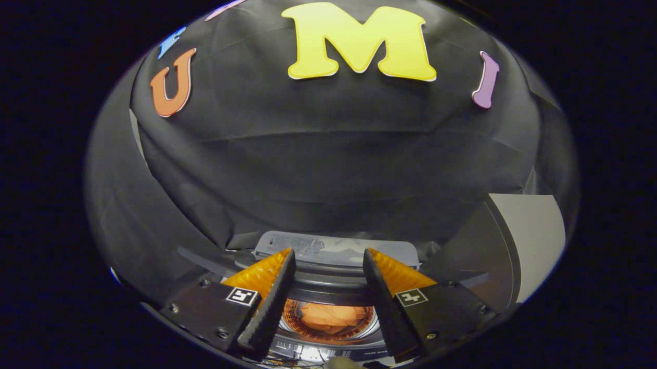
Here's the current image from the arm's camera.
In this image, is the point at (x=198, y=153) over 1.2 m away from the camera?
no
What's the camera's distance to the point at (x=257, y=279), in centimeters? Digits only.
8.9
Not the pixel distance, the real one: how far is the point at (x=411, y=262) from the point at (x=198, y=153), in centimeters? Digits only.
74.5
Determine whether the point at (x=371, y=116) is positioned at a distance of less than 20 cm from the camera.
no
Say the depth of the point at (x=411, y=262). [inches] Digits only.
10.1
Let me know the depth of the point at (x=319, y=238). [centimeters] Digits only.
32.9
